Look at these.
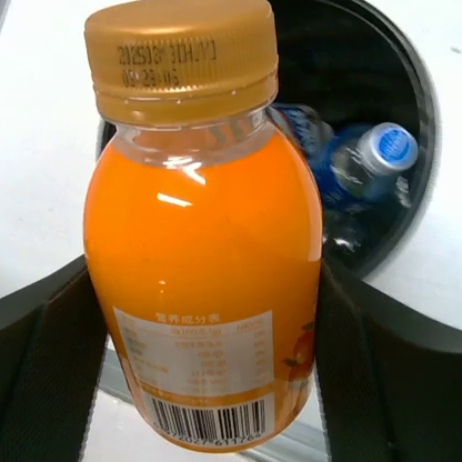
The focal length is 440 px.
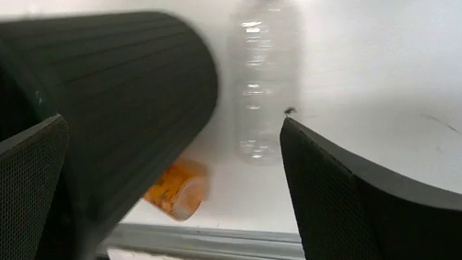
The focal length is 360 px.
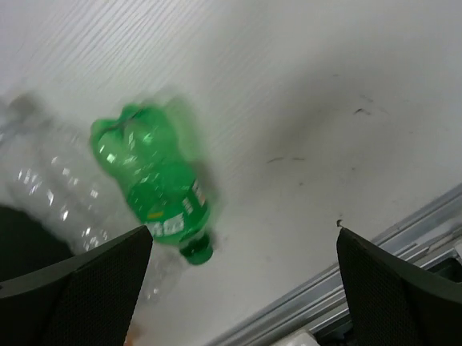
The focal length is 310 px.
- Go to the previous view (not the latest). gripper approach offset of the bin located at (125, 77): 96 mm.
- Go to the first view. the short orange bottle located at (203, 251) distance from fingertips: 54 mm.
